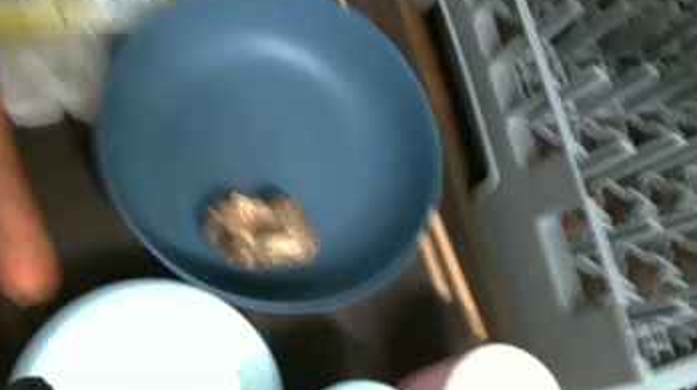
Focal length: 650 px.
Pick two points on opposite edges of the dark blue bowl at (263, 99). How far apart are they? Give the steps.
Actual span ≈ 20.1 cm
Opposite edges: (146, 21), (398, 273)
Apparent span = √((398 − 146)² + (273 − 21)²) = 356 px
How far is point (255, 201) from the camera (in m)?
0.385
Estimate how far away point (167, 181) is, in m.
0.377
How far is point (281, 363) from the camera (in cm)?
37.6
